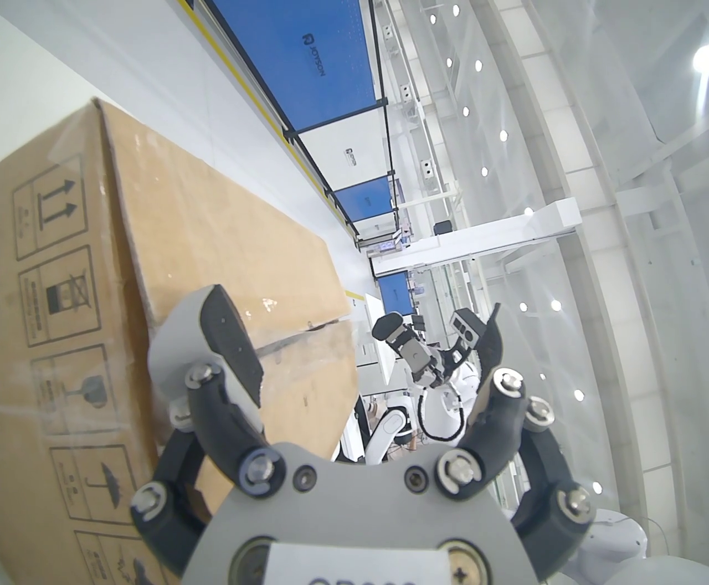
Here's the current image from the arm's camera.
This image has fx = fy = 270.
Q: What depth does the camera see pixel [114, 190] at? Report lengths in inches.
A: 4.0 inches
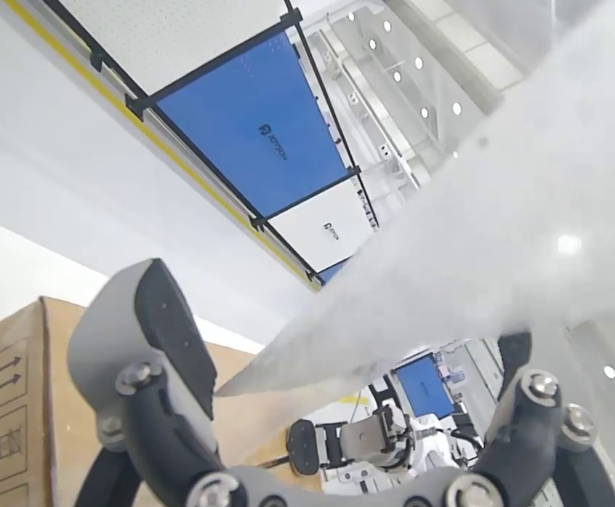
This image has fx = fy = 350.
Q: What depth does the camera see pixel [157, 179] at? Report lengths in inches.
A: 87.8 inches
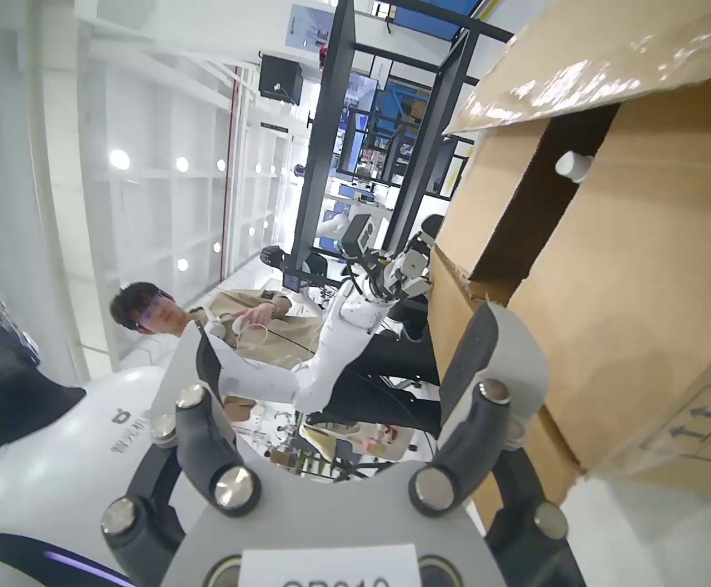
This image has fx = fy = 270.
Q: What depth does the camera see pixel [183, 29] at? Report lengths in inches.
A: 120.0 inches
